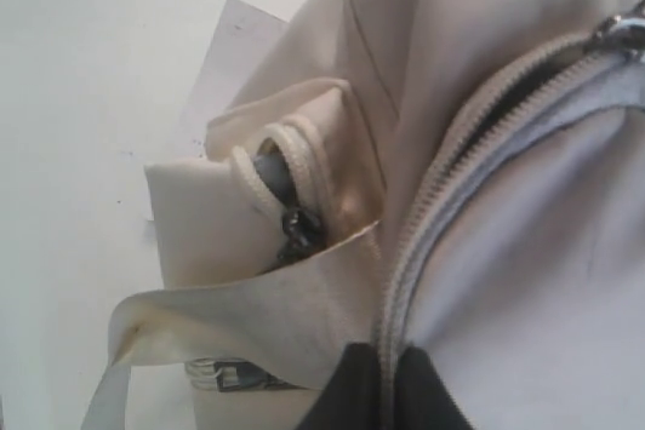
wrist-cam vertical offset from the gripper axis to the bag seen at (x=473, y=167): 4.4 centimetres up.
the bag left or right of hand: Right.
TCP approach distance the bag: 0.8 centimetres.
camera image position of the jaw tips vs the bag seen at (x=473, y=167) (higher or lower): Lower.
